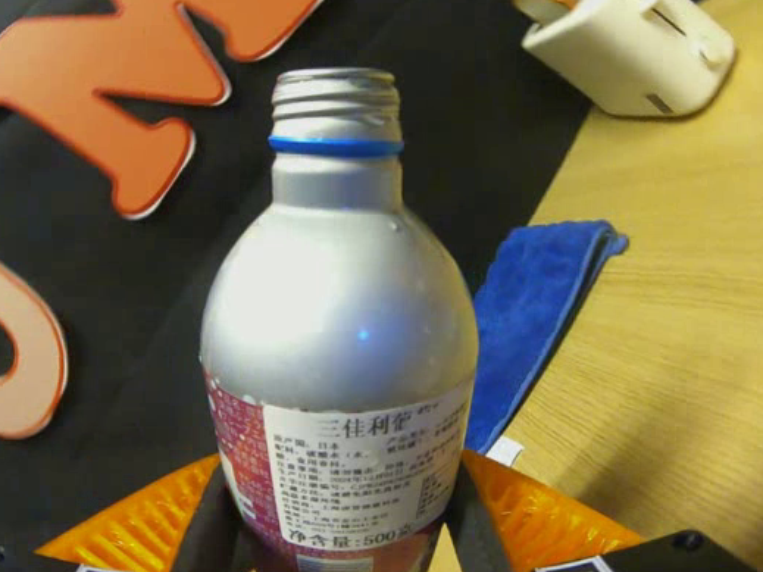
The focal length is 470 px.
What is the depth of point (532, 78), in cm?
51.0
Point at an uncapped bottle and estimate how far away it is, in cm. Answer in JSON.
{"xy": [337, 340], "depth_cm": 8.1}
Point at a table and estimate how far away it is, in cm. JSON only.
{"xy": [716, 412], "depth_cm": 18.0}
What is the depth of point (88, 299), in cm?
45.7
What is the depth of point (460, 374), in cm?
9.0
